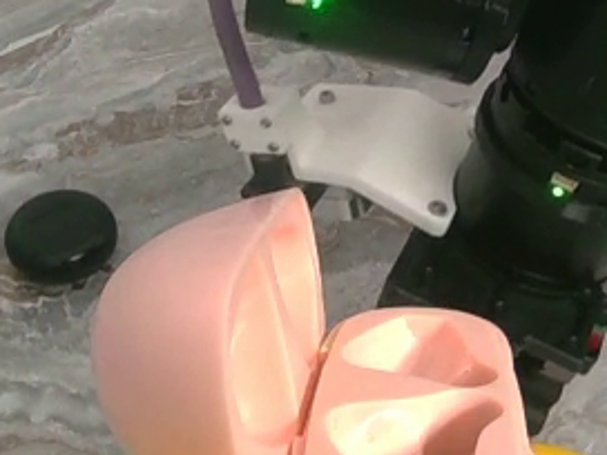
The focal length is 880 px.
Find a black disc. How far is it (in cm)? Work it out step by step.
Pixel: (61, 235)
Endpoints: (5, 238), (117, 238)
Size in the image = 117 - 5 = 112 px
Real size: about 4.9 cm
Depth = focal length * real size / size in the image = 880 * 4.9 / 112 = 38.5 cm
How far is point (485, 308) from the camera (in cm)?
25.5
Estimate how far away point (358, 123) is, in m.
0.286
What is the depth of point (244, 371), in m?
0.069
